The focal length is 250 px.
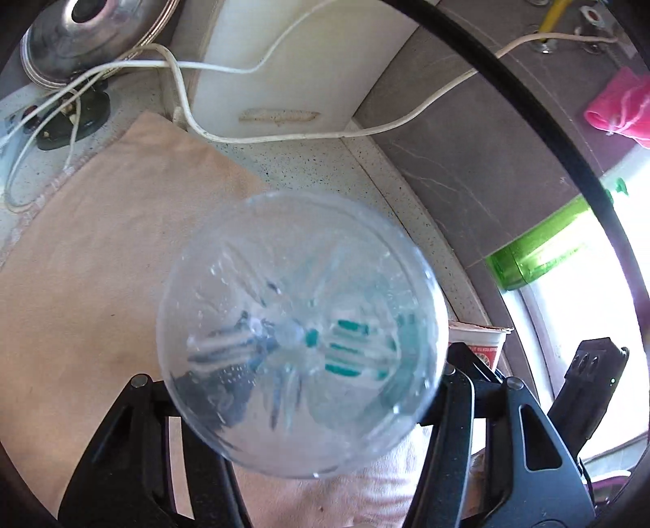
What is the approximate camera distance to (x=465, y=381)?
0.066m

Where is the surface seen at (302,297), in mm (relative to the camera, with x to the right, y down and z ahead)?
(-8, 13, 80)

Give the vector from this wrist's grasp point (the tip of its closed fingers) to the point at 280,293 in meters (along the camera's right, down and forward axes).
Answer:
(-0.015, -0.023, -0.050)

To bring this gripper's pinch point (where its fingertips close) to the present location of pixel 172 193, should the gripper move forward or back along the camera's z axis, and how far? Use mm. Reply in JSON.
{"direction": "forward", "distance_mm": 77}

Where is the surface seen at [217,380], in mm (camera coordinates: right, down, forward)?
(-33, 38, 65)

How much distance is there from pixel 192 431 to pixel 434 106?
1.383 feet

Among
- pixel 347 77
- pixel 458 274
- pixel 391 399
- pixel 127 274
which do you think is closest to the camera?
pixel 391 399

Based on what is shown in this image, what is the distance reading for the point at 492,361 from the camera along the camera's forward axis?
14.9cm

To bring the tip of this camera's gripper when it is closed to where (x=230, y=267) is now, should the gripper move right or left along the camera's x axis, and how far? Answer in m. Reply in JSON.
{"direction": "left", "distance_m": 0.033}

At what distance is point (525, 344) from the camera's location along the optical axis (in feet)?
0.994

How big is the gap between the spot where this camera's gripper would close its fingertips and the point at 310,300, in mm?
56

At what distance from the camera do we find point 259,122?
306 mm

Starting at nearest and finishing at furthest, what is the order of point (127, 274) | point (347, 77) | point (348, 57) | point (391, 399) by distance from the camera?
point (391, 399) → point (127, 274) → point (348, 57) → point (347, 77)

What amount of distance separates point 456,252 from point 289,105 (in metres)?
0.335

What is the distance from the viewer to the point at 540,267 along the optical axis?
29.9 centimetres

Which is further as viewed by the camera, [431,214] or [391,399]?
[431,214]

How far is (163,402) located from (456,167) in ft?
1.306

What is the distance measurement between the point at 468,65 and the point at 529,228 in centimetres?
24.8

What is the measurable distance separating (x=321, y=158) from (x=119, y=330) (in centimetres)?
35.3

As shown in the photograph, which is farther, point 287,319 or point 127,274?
point 127,274

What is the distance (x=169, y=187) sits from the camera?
208mm

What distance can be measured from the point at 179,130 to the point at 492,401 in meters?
0.346

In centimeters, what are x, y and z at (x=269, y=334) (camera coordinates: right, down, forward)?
(-1.8, 2.4, 7.4)

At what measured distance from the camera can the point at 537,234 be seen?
0.956ft

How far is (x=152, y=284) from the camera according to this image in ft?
0.549

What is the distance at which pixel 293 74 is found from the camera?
25.3cm

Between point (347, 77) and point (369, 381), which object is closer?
point (369, 381)
